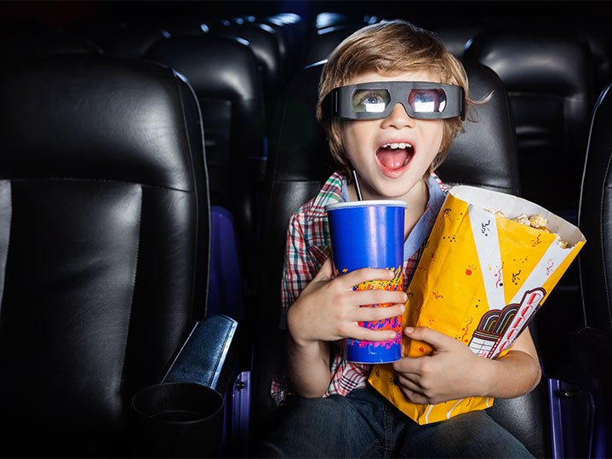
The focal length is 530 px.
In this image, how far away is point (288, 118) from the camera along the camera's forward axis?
4.26 feet

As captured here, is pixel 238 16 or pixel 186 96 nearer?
pixel 186 96

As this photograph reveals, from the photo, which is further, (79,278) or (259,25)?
(259,25)

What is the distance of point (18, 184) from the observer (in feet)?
4.19

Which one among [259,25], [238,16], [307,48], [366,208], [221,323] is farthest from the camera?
[238,16]

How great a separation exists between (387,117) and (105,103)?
0.66 m

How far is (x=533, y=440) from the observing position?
112cm

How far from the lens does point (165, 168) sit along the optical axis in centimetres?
120

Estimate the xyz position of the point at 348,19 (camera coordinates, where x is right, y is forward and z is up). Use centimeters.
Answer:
(32, 395, 156)

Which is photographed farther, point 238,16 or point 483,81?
point 238,16

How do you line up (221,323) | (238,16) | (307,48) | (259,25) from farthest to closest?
(238,16), (259,25), (307,48), (221,323)

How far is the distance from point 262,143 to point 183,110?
1.17 metres

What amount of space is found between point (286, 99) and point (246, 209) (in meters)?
0.83

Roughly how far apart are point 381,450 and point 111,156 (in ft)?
2.86

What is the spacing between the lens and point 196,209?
120 cm

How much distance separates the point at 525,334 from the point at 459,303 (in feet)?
1.00

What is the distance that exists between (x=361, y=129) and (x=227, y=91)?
49.2 inches

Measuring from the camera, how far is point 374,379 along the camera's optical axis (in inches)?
39.9

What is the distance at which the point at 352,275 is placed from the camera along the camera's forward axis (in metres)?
0.83

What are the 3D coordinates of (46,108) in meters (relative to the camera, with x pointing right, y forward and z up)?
(-0.60, 1.24, 0.28)

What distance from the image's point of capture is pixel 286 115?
1.30 metres

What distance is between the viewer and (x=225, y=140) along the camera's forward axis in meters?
2.27

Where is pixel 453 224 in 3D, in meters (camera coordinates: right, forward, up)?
(0.22, 0.81, 0.01)
